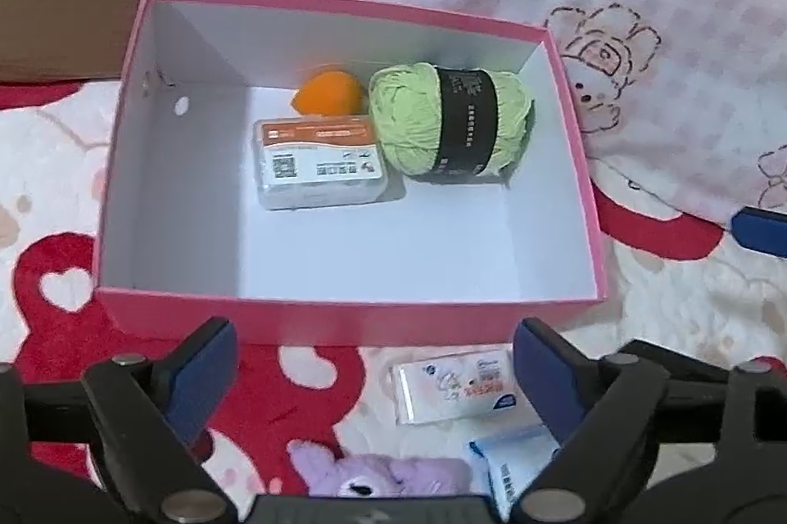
Operator: To move the green yarn ball near (447, 120) onto the spot where the white tissue pack near (455, 385) is, which way and how far in camera left/right, up/down and forward/back?
Robot: right by 0.2 centimetres, down by 17.0 centimetres, back by 3.3 centimetres
Operator: When the orange ball near (331, 92) is moved to the white tissue pack, does it go right or left in the photo?
Robot: right
Operator: I'm curious, is the orange ball near (331, 92) wider than 3 centimetres? Return a boolean.
Robot: true
